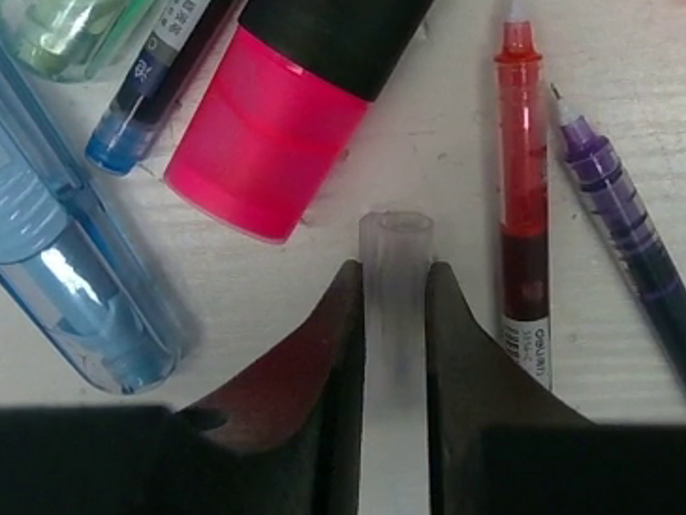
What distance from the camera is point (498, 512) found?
0.036 metres

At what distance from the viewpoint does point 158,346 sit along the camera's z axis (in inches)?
6.15

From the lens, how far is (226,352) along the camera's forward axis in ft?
0.539

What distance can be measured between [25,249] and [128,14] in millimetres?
48

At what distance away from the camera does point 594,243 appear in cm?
14.4

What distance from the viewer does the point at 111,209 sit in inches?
6.06

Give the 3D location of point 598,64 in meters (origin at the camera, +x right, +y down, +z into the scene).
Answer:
(0.048, -0.036, 0.131)

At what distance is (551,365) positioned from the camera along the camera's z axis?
15.4 cm

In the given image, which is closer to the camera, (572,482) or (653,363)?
(572,482)

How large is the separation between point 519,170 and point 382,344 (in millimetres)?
48

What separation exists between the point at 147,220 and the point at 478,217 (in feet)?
0.220

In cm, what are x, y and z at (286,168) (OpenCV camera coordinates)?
(-1.0, -1.6, 13.1)

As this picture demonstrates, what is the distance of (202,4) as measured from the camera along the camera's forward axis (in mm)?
128

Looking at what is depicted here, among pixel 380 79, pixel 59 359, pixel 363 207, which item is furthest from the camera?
pixel 59 359

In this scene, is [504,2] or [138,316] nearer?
[504,2]

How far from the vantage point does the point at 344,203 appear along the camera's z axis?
0.148 metres

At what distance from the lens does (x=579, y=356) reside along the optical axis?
6.09 inches

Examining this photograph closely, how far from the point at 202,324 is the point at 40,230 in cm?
3.8

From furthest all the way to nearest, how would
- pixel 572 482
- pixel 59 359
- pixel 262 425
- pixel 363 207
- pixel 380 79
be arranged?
pixel 59 359 → pixel 363 207 → pixel 380 79 → pixel 262 425 → pixel 572 482

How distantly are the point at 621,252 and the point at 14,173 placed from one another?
4.52 inches

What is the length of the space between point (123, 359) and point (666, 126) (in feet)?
0.383

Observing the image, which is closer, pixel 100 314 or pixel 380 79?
pixel 380 79

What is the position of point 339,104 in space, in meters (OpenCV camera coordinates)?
(0.000, -0.026, 0.126)
